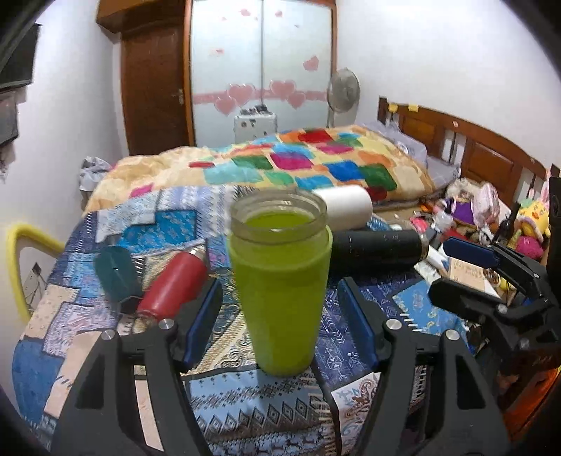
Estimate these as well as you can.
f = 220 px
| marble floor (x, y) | Not in frame. |
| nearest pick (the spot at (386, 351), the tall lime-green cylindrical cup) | The spot at (386, 351). |
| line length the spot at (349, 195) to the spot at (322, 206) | 10.6 inches. |
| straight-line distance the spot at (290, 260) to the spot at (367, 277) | 9.7 inches. |
